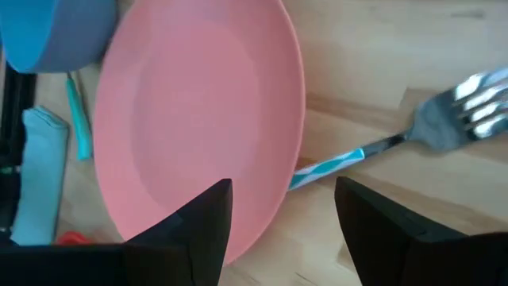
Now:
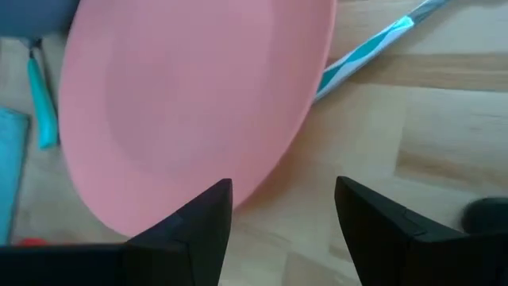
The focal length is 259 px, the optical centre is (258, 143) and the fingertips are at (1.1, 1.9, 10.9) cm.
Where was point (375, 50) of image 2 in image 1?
[331, 171]
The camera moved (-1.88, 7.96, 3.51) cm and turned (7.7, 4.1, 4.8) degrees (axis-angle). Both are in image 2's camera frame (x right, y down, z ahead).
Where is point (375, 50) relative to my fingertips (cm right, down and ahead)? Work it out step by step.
In image 1: (331, 171)
Lens distortion: small
With the camera's turn undone = (331, 171) rotated by (-7.7, -4.1, -4.8) degrees = (316, 201)
Disparity in y = 201 - 50 = 151 px
Pixels from centre = 201 - 143 = 58 px
Depth = (focal length · move down - pixels from centre · move ahead) / disparity = (259 · 7.96 - 58 · 3.51) / 151 = (2061.64 - 203.58) / 151 = 1858.06 / 151 = 12.3 cm
Right of the camera = (x - centre x) · depth / focal length = (375 - 258) · 12.3 / 259 = 5.6 cm
Down from the camera = (y - centre y) · depth / focal length = (50 - 143) · 12.3 / 259 = -4.4 cm
Offset = (right, down, depth) - fingertips = (5.6, -4.4, 12.3) - (1.1, 1.9, 10.9) = (4.5, -6.3, 1.4) cm
If I closed now, would that point be between the fingertips? no
